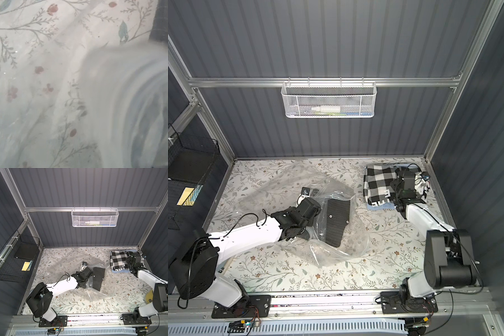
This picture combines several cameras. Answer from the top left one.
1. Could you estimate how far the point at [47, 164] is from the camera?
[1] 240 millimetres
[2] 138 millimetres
1
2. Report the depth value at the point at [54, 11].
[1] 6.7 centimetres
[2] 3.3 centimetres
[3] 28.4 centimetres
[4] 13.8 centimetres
3
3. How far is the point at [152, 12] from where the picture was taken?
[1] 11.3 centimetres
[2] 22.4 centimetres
2
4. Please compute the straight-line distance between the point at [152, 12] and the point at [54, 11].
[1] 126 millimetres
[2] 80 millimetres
1
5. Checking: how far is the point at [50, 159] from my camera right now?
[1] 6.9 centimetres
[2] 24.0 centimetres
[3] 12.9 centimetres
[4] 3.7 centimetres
2
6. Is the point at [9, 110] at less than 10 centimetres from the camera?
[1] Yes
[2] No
2
